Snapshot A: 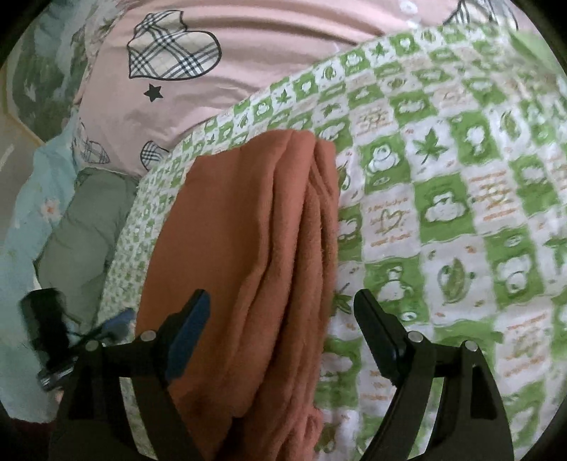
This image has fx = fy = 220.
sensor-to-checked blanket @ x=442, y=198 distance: 11.2 centimeters
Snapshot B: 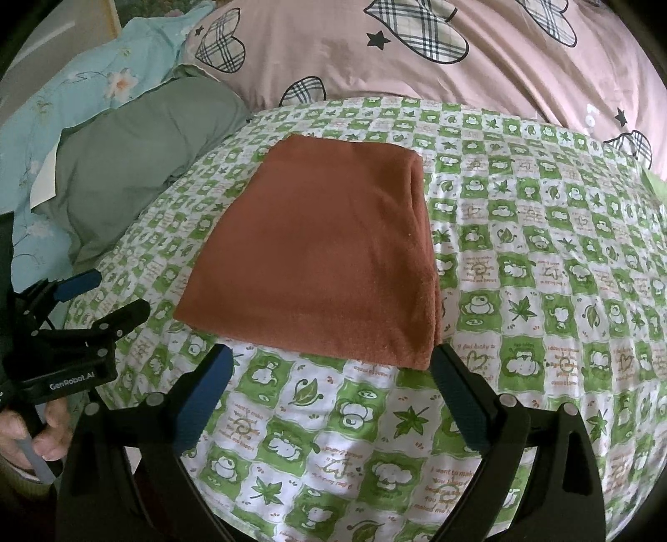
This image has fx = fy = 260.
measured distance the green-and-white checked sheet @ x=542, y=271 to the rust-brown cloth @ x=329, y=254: 20.9 centimeters
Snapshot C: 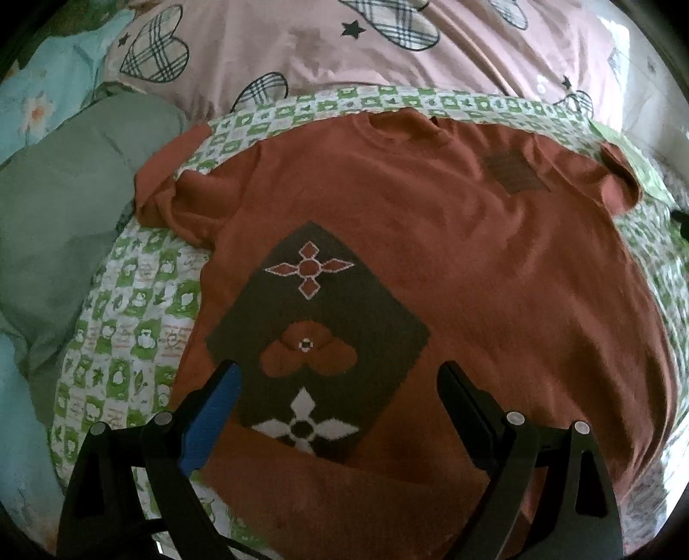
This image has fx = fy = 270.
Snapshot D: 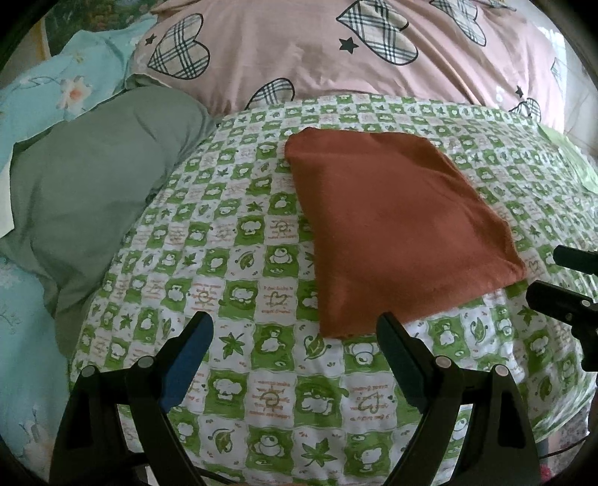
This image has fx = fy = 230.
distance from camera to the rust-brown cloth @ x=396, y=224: 20.8 centimeters
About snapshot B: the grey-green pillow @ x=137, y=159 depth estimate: 38.5 centimeters
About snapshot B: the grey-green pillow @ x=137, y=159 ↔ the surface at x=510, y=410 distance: 63.5 centimeters
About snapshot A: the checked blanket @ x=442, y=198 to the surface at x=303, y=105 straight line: 21.2 centimeters
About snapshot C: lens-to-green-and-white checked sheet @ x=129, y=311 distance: 23.6 centimeters
